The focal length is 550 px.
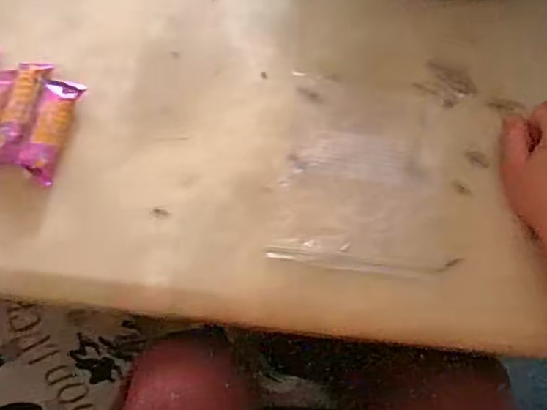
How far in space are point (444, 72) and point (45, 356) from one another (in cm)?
55.7

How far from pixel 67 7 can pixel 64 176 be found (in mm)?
146

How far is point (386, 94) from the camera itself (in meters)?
0.464

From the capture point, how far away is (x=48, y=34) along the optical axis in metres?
0.460

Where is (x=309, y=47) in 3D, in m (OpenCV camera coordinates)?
(0.031, -0.137, 0.476)

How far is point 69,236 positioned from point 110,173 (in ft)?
0.197

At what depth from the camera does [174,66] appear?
1.535 feet

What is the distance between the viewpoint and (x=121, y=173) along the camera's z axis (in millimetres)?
446

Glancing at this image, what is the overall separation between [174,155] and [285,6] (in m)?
0.166

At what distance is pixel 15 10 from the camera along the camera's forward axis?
45.8 centimetres

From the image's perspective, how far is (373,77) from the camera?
0.467 metres

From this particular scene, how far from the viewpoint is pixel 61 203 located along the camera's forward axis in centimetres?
43.6

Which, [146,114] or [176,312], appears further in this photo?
[146,114]

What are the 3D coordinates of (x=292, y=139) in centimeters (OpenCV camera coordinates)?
(1.6, -5.4, 45.1)

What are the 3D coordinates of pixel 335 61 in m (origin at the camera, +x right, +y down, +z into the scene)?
(0.054, -0.124, 0.472)

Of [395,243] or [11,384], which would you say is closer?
[395,243]

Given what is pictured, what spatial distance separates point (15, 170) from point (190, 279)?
167 millimetres

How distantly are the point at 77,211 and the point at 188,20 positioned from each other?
0.623 feet

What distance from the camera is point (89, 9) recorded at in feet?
1.529

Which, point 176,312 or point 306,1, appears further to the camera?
point 306,1

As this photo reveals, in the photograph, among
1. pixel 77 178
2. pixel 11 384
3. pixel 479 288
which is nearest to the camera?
pixel 479 288

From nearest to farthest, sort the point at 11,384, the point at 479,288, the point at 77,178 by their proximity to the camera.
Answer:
the point at 479,288 < the point at 77,178 < the point at 11,384

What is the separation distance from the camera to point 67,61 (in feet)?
1.499
